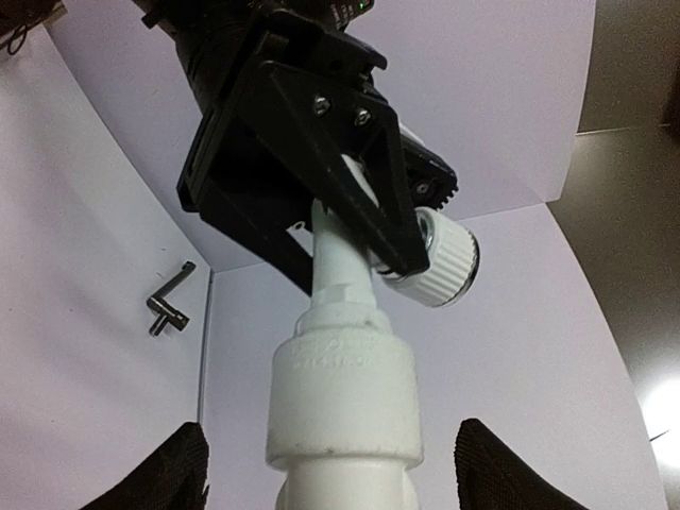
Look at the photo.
If pixel size alone were used to judge real size, would that method underestimate or overestimate the white tubular fitting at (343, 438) relative to the ribbed round knob?
Overestimate.
If you stood in front of the camera looking at it, would the ribbed round knob be on your right?
No.
Sorting items by how far they are from the camera, farthest first, does the ribbed round knob come after the white tubular fitting?
No.
To drop the ribbed round knob out of the shot soonest, which way should the camera pan, right or left?
Left.
